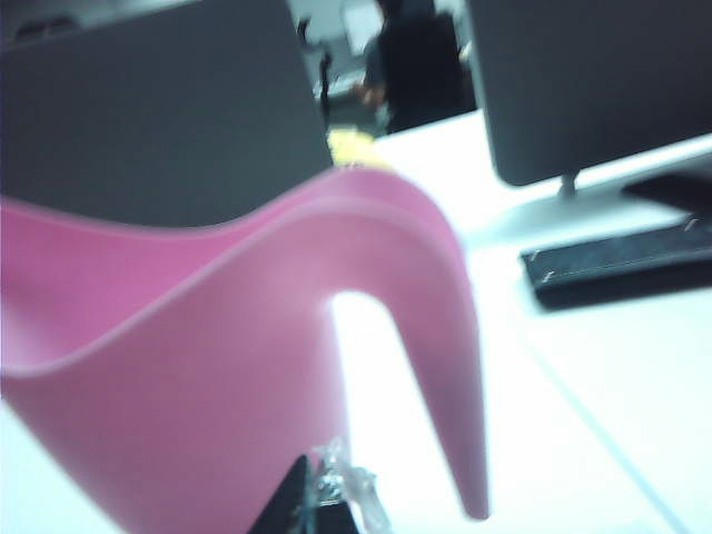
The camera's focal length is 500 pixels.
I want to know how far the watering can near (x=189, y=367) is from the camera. The watering can near (x=189, y=367) sits 16.5 cm from the camera.
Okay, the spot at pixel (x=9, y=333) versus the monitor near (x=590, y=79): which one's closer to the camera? Of the spot at pixel (x=9, y=333) and the monitor near (x=590, y=79), nearest the camera position is the spot at pixel (x=9, y=333).
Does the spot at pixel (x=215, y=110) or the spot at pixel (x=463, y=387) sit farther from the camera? Of the pair the spot at pixel (x=215, y=110) and the spot at pixel (x=463, y=387), the one farther out is the spot at pixel (x=215, y=110).
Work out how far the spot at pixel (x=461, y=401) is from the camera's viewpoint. Looking through the camera, the spot at pixel (x=461, y=401) is about 18.8 cm away.
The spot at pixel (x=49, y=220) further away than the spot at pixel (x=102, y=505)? yes
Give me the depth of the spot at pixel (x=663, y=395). The z-distance from the camera to the spot at pixel (x=663, y=395) is 32.8 cm.
